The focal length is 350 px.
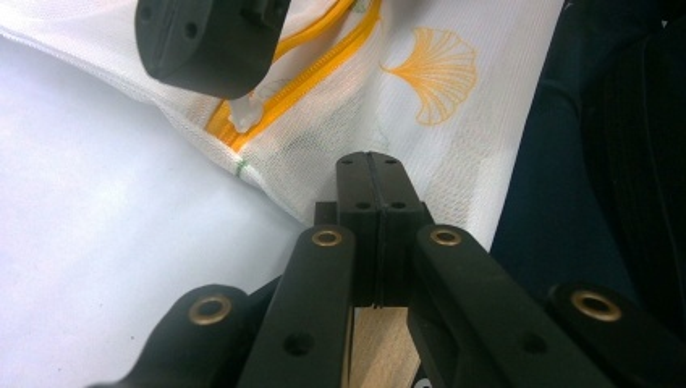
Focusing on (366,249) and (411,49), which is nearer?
(366,249)

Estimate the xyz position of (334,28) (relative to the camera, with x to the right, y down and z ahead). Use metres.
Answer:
(-0.004, -0.070, 0.147)

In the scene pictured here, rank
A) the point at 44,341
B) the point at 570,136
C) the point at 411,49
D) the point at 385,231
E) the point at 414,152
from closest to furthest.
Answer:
the point at 385,231, the point at 44,341, the point at 414,152, the point at 411,49, the point at 570,136

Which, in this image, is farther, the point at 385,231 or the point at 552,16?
the point at 552,16

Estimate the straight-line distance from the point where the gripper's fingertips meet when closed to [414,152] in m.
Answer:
0.029

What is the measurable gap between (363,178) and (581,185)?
0.161 meters

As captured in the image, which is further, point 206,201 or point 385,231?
point 206,201

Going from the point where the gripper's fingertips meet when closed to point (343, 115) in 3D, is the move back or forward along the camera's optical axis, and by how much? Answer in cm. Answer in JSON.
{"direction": "forward", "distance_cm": 2.2}

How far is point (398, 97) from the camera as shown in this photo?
0.449ft

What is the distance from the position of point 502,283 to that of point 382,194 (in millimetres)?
28

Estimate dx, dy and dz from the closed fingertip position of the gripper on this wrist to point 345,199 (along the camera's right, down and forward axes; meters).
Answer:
(-0.004, 0.006, -0.040)

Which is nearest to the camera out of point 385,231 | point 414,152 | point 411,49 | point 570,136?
point 385,231

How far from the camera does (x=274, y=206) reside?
0.353 feet

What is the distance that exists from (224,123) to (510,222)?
0.428ft

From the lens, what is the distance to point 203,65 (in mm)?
67

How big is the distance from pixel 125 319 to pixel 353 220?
7.3 cm

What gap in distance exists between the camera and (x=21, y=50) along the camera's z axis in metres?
0.139

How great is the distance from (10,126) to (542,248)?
0.217 m

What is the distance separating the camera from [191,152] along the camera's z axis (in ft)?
0.394

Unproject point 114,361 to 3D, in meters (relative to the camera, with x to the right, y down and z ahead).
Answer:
(-0.058, 0.042, 0.088)

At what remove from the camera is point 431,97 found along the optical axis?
0.138m

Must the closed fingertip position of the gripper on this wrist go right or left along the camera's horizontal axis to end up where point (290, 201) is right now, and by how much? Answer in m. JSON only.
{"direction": "left", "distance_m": 0.020}

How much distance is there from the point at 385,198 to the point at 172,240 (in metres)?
0.071

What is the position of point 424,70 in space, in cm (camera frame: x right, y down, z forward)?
(3.4, -5.1, 14.5)

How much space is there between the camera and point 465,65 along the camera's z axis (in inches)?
5.80

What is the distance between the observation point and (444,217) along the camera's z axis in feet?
0.368

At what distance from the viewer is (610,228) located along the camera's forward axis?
0.174 metres
